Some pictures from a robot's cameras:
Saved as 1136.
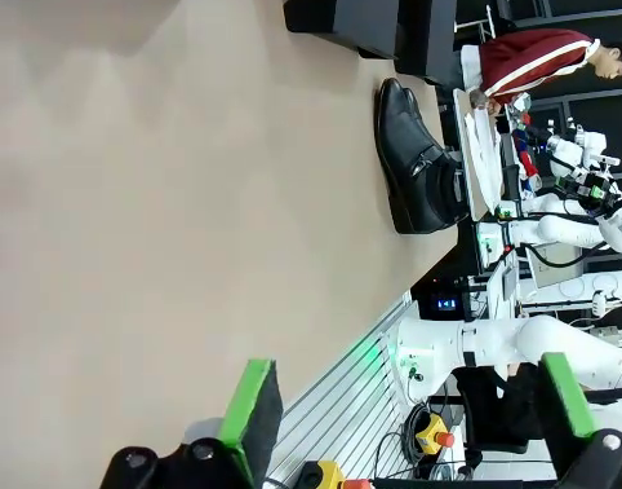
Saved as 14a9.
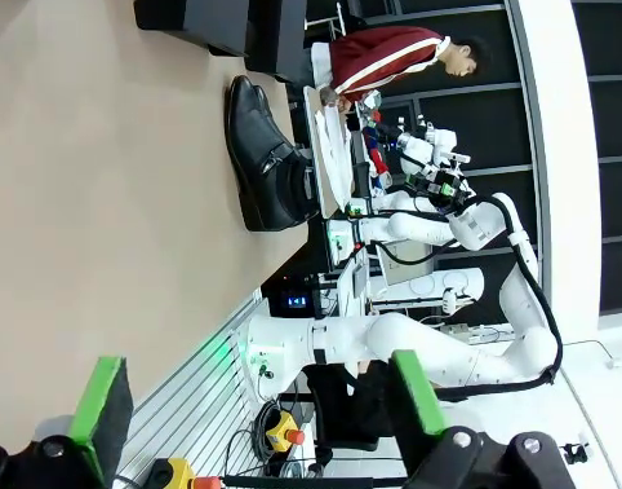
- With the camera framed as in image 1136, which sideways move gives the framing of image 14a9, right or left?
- right
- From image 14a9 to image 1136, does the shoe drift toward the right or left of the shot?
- right
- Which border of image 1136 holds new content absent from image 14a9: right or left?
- left
